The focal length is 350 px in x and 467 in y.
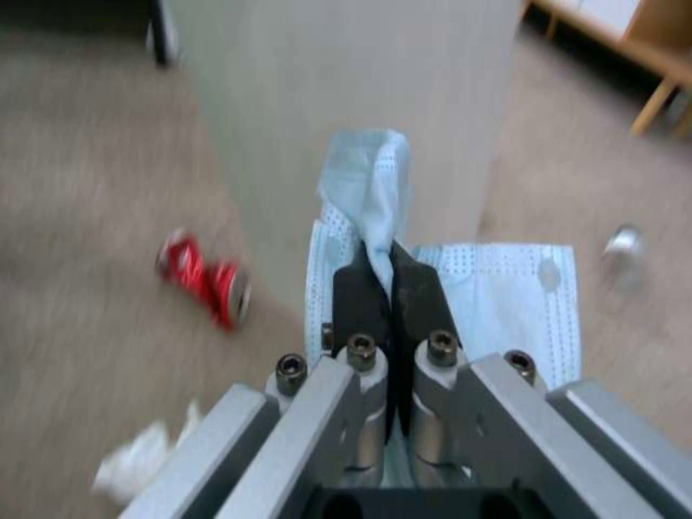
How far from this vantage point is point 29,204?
0.52m

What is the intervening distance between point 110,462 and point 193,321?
152 mm

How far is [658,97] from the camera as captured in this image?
3.488ft

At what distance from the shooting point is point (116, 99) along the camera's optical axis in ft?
2.33

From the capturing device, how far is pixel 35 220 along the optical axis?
19.74 inches

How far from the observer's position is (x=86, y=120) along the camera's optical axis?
2.157ft

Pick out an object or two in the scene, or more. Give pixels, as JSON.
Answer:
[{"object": "blue mask", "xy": [375, 187]}]

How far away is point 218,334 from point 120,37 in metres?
0.78

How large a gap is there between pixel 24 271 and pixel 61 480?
0.24 metres

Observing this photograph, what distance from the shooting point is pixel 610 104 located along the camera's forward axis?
1208 millimetres

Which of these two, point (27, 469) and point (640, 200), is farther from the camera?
point (640, 200)

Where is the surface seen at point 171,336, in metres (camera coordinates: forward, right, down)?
(0.430, -0.215, 0.070)

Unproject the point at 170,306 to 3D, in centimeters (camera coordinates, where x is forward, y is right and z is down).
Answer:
(45.6, -22.9, 4.5)

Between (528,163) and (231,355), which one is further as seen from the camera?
(528,163)

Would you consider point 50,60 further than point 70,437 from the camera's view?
Yes

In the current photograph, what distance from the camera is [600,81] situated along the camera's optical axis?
134.9 cm

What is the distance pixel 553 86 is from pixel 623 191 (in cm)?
51.1

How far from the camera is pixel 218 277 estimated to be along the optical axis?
42.7cm
